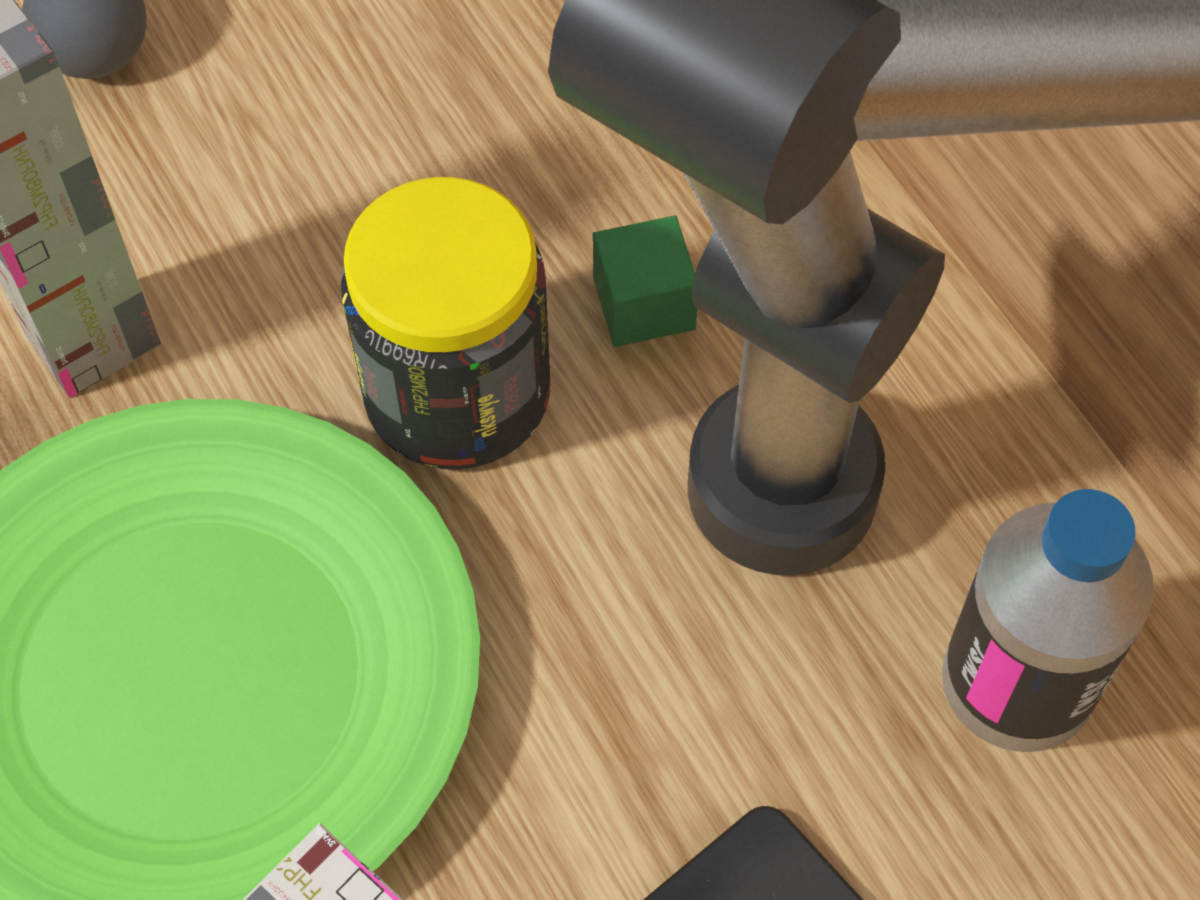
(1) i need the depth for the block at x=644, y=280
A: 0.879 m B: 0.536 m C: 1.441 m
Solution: A
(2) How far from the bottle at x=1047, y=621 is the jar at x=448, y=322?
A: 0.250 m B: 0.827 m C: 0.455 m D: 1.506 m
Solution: A
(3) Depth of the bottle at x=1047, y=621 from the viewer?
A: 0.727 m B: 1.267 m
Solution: A
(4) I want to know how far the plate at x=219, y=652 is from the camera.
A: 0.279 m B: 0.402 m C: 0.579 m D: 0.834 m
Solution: D
